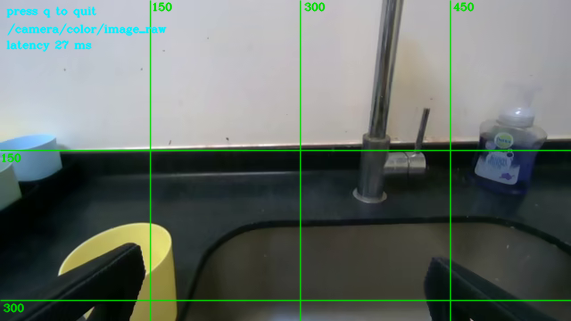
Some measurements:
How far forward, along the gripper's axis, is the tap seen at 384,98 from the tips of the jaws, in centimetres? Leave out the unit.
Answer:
29.6
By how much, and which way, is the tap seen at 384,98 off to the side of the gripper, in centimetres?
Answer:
right 12.0
